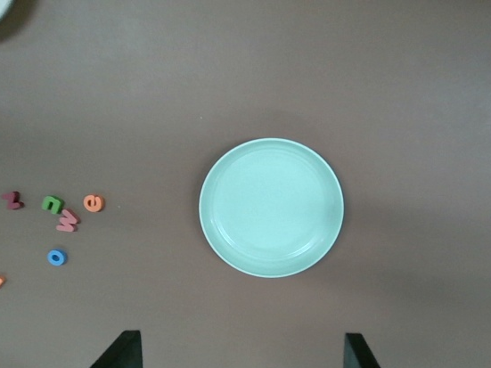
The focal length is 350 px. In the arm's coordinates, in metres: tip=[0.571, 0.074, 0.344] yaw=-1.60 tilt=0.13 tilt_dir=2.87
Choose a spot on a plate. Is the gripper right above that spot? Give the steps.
Plate: pixel (271, 200)
Where the gripper would land: (266, 200)
Offset right in the image ≈ 0.008 m
Offset up in the image ≈ 0.001 m
Image right, in the arm's axes = (cos(yaw), sin(yaw)) = (cos(-1.60), sin(-1.60)) = (-0.029, -1.000)
Image up, in the arm's axes = (-sin(yaw), cos(yaw)) = (1.000, -0.029)
Move = offset right × image right + offset up × image up = 0.008 × (-0.029, -1.000) + 0.001 × (1.000, -0.029) = (0.001, -0.008) m
Target = tip + move = (0.571, 0.074) + (0.001, -0.008) = (0.572, 0.066) m
Distance to move = √(0.001² + (-0.008)²) = 0.008 m
Lined up (within 0.02 m)? 0.008 < 0.02, so yes
